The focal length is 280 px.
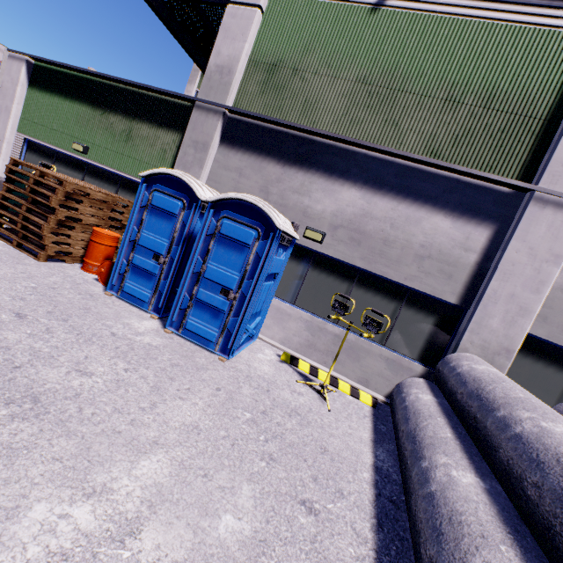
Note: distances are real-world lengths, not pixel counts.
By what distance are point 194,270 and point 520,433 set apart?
16.7 ft

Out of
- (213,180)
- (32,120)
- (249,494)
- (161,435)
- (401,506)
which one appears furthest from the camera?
(32,120)

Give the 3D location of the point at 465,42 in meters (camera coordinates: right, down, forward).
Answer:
(3.81, -4.93, 5.81)

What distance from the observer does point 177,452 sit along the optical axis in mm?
2914

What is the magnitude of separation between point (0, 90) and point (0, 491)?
1370cm

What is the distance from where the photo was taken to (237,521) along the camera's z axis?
2.47 m

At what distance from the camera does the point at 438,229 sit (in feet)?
19.6

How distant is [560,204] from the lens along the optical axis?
5.20 metres

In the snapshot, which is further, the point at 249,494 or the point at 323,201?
the point at 323,201

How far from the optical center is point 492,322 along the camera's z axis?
5531mm

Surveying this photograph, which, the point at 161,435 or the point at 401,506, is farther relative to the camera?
the point at 401,506

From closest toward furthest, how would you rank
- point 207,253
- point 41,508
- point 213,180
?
point 41,508, point 207,253, point 213,180

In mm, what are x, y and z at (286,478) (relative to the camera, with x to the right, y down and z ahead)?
(54, 2192, 3125)

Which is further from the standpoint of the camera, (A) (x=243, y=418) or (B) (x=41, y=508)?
(A) (x=243, y=418)

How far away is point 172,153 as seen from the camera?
26.2ft

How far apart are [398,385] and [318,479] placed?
2994 mm

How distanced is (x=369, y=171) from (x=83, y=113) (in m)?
9.15

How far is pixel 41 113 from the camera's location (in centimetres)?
952

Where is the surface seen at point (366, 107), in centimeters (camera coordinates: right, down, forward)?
(193, -395, 640)

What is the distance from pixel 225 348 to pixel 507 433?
13.6 feet

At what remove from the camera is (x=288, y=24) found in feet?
22.7

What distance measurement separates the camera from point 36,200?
6613mm

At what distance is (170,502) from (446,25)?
921 cm
